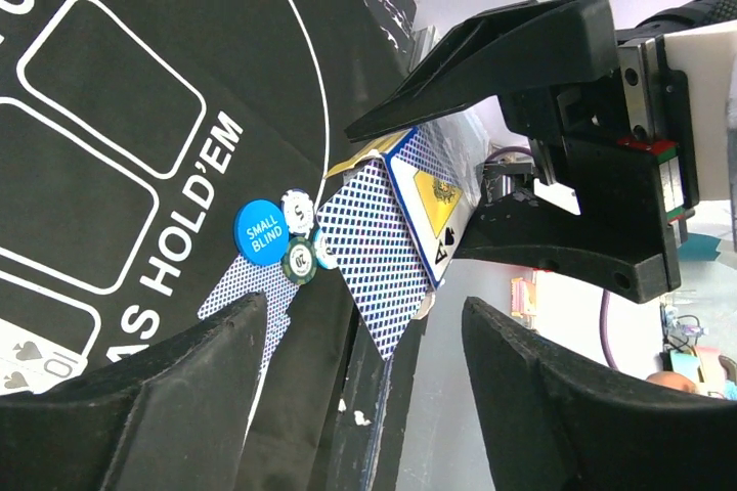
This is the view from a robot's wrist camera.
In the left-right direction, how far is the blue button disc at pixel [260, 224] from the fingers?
7.9 cm to the left to line up with the blue button disc at pixel [260, 224].

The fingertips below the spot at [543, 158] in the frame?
Yes.

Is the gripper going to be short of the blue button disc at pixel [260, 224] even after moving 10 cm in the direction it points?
yes

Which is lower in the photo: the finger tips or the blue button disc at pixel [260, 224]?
The finger tips are lower in the photo.

